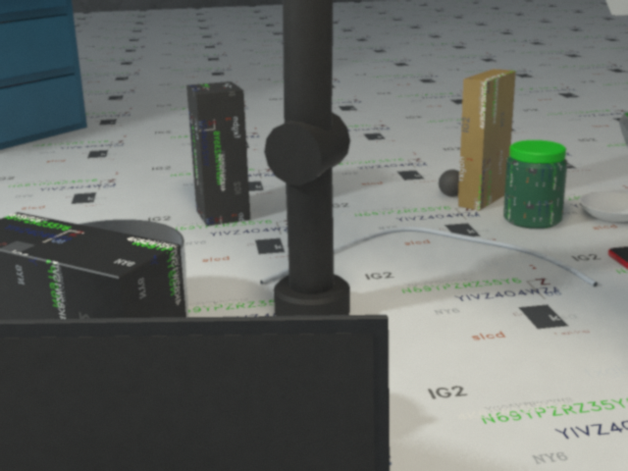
(1) how far away is the ball at pixel [449, 183] from the box at pixel [485, 136]
Use millimetres.
Solution: 104
(2) What depth would a depth sensor at the camera report for the box at pixel [485, 136]? Use millimetres.
Solution: 1173
(3) closer to camera: the spot at pixel [219, 301] or the ball at pixel [449, 183]?
Solution: spot at pixel [219, 301]
(4) What's the distance from my viewpoint to the spot at pixel [232, 375]? Use millimetres.
Solution: 467
